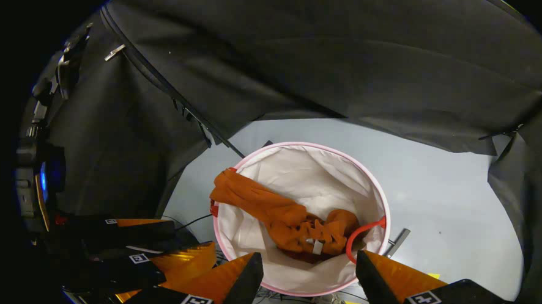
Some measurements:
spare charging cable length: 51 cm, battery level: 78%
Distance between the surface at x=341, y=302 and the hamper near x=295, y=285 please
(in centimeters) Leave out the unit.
38.6
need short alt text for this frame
Orange-brown garment in a pink-rimmed white bin, seen from above by a gripper camera.
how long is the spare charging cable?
The spare charging cable is 51 cm long.
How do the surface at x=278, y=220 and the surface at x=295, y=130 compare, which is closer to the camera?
surface at x=278, y=220
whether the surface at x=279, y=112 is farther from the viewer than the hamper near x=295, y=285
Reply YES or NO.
YES
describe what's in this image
A wrist or gripper camera looks down at a round white fabric bin with a pink rim holding an orange-brown cloth item, with black and orange gripper parts along the bottom and dark fabric around the light grey surface.
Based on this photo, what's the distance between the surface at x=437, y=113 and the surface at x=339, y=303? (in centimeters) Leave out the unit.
90.7
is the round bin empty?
No, there's an orange-brown cloth item in it.
